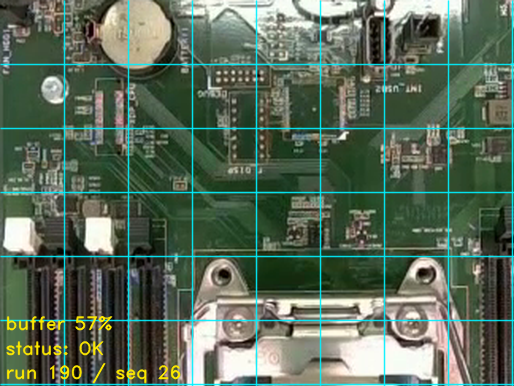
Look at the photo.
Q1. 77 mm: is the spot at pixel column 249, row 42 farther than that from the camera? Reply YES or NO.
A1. YES

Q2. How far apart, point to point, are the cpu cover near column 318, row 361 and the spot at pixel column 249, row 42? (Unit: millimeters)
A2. roughly 89 mm

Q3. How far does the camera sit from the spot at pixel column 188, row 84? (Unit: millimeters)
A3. roughly 176 mm

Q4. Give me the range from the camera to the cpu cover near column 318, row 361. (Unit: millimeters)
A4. roughly 165 mm

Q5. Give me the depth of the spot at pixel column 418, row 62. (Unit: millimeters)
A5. roughly 173 mm

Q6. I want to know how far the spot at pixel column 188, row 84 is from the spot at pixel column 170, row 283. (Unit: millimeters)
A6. roughly 55 mm

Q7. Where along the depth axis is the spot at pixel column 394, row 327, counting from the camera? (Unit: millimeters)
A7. roughly 165 mm

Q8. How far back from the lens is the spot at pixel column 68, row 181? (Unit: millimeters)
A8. roughly 177 mm

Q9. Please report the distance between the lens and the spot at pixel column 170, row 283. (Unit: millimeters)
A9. roughly 174 mm

